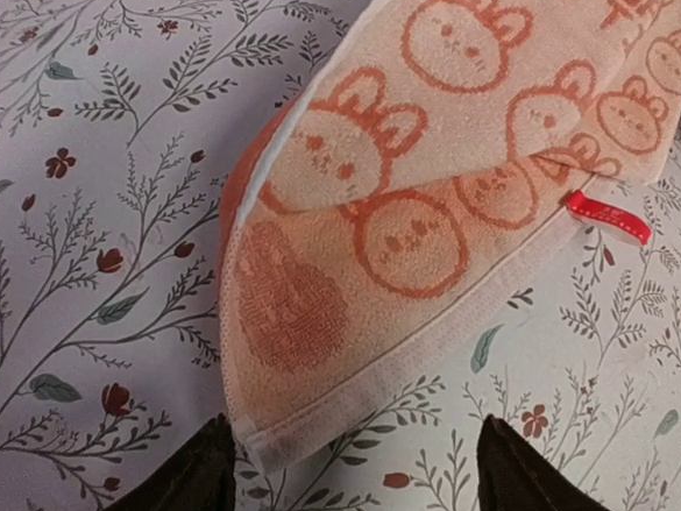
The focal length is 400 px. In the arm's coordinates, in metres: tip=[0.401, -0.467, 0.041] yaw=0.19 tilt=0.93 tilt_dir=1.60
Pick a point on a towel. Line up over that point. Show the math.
Towel: pixel (489, 92)
Spot straight below the gripper: (335, 436)
Offset right in the picture ≈ 0.052 m
Offset up in the picture ≈ 0.122 m
Picture right, in the arm's axes = (cos(yaw), sin(yaw)) = (cos(0.19), sin(0.19)) = (0.982, 0.189)
Picture up, in the arm's axes = (-sin(yaw), cos(yaw)) = (-0.189, 0.982)
Move = offset right × picture right + offset up × picture up = 0.052 × (0.982, 0.189) + 0.122 × (-0.189, 0.982) = (0.028, 0.130) m
Target = tip + move = (0.401, -0.467) + (0.028, 0.130) = (0.429, -0.337) m
Length of the move = √(0.028² + 0.130²) = 0.133 m
Lined up to begin with (within 0.02 m)? 0.133 ≥ 0.02, so no
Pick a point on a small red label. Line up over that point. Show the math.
Small red label: pixel (580, 204)
Spot straight below the gripper: (335, 436)
Offset right in the picture ≈ 0.127 m
Offset up in the picture ≈ 0.106 m
Picture right, in the arm's axes = (cos(yaw), sin(yaw)) = (cos(0.19), sin(0.19)) = (0.982, 0.189)
Picture up, in the arm's axes = (-sin(yaw), cos(yaw)) = (-0.189, 0.982)
Move = offset right × picture right + offset up × picture up = 0.127 × (0.982, 0.189) + 0.106 × (-0.189, 0.982) = (0.105, 0.128) m
Target = tip + move = (0.401, -0.467) + (0.105, 0.128) = (0.506, -0.339) m
Length of the move = √(0.105² + 0.128²) = 0.166 m
Lined up to begin with (within 0.02 m)? 0.166 ≥ 0.02, so no
